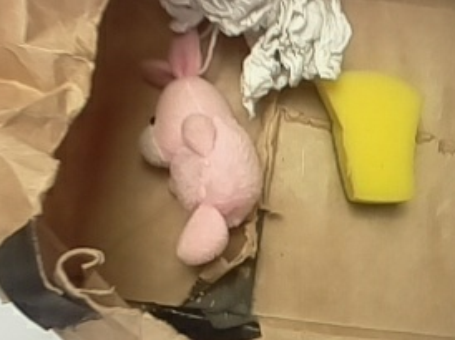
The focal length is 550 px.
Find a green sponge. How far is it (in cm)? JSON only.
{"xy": [372, 133], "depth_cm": 21.7}
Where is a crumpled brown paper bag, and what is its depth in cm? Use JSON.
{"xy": [93, 0], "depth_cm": 15.6}
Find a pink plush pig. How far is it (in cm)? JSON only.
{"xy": [205, 156], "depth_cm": 20.0}
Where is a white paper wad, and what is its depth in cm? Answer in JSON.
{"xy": [258, 0], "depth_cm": 19.8}
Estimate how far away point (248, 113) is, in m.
0.220
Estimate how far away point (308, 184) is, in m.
0.239
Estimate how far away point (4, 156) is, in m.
0.135
